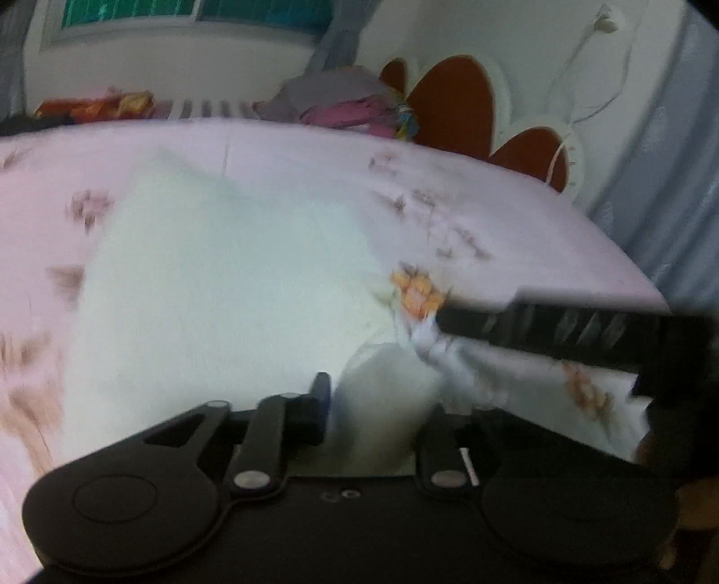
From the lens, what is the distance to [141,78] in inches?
46.82

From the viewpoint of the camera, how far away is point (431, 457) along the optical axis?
70 mm

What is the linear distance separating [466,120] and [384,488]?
148.2 centimetres

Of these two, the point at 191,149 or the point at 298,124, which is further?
the point at 298,124

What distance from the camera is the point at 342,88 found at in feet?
4.222

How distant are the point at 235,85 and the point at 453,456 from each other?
6.502ft

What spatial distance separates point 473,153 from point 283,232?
124.1cm

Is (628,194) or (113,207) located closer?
(113,207)

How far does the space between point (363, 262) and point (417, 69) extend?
167.7cm

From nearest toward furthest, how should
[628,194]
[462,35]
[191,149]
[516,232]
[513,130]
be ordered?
[191,149]
[516,232]
[628,194]
[513,130]
[462,35]

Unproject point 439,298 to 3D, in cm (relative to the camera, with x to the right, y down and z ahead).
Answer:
(7.4, -0.5, 28.0)

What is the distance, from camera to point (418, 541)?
0.044 m

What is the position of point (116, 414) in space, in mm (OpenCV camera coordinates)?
(-107, 50, 118)

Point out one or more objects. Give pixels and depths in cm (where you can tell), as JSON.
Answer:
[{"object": "pink floral bedsheet", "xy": [314, 148], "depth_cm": 43.2}, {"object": "pale white garment", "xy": [224, 279]}]

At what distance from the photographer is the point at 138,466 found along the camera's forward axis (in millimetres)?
56

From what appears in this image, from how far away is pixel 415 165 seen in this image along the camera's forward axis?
20.22 inches

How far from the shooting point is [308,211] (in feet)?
0.936

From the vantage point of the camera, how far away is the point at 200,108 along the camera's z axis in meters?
1.298
